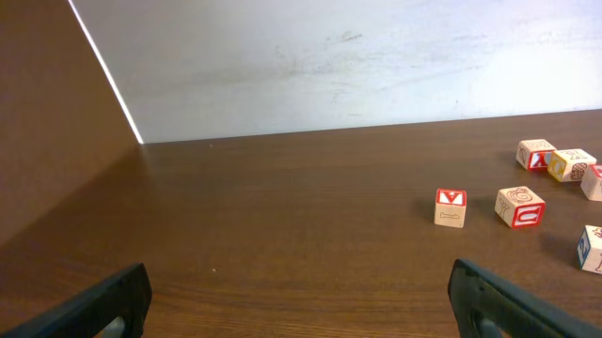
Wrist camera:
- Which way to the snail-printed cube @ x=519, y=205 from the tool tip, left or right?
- Relative to my fingers, the snail-printed cube @ x=519, y=205 is on my right.
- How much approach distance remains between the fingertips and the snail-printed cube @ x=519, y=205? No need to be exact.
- For the fingertips to be even with the snail-printed cube @ x=519, y=205, the arm must advance 8 in.
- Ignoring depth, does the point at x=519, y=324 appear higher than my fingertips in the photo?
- No.
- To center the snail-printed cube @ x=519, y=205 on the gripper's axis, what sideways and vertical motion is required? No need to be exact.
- The sideways and vertical offset from the gripper's axis to the snail-printed cube @ x=519, y=205 is 9 in to the right and 4 in down.
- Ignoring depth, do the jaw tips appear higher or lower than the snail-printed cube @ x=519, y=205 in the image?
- In the image, the jaw tips appear lower than the snail-printed cube @ x=519, y=205.
